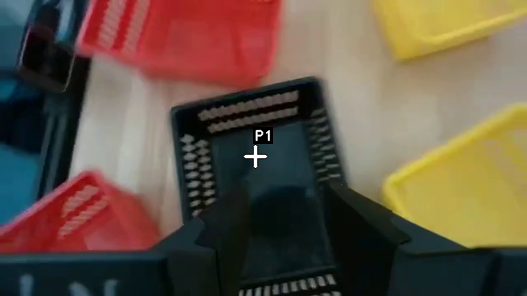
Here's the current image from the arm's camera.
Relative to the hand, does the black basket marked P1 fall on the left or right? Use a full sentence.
Relative to the end effector, the black basket marked P1 falls on the left.
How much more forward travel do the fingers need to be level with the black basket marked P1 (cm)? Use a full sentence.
The remaining forward travel before the fingers are even with the black basket marked P1 is 11.8 centimeters.
